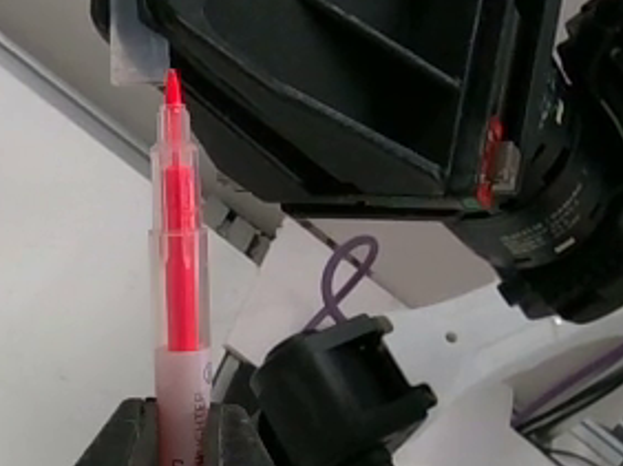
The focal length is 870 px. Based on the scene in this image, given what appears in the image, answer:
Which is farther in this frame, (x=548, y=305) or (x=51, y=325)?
(x=51, y=325)

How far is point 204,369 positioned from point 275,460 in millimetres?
333

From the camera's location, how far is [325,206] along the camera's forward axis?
0.222 metres

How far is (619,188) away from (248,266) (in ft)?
1.406

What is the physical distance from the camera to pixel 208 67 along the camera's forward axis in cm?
15.5

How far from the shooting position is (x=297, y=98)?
0.163 m

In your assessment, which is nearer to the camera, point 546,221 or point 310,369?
point 546,221

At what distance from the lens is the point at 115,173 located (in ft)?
2.208

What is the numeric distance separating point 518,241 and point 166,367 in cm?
17.2

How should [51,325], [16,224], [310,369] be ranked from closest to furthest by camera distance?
1. [310,369]
2. [51,325]
3. [16,224]

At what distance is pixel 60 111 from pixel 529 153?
1.812 ft

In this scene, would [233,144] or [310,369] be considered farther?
[310,369]

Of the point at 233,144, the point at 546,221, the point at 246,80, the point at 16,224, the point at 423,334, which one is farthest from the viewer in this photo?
the point at 16,224

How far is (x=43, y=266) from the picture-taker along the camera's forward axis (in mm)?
559

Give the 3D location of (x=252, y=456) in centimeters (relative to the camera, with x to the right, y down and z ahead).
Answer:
(-0.8, 2.9, 11.1)

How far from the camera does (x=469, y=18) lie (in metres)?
0.200

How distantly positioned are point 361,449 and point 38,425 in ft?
0.608

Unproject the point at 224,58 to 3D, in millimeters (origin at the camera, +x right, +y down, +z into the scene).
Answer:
(-15, -30, 153)

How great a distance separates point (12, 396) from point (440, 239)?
424 millimetres

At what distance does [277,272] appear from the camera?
712mm

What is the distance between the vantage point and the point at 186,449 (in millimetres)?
141

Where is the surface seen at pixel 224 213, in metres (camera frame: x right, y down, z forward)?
(-0.077, -0.016, 0.755)

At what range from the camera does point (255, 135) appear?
18.2 cm
